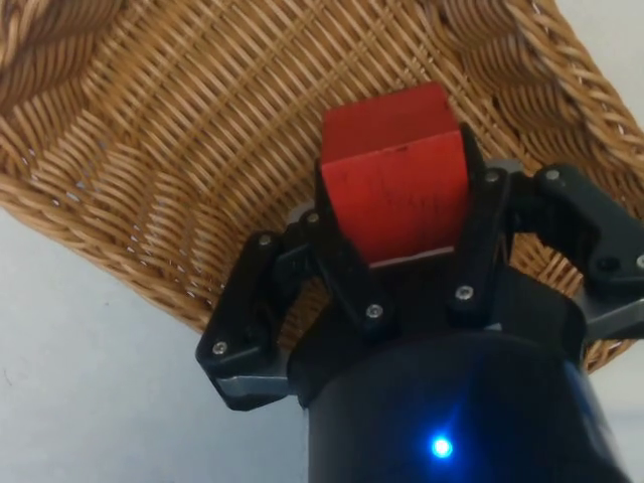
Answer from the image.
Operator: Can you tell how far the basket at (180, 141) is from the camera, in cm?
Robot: 27.2
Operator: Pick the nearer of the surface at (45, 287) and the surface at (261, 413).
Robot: surface at (45, 287)
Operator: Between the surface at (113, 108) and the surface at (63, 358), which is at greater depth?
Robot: surface at (63, 358)
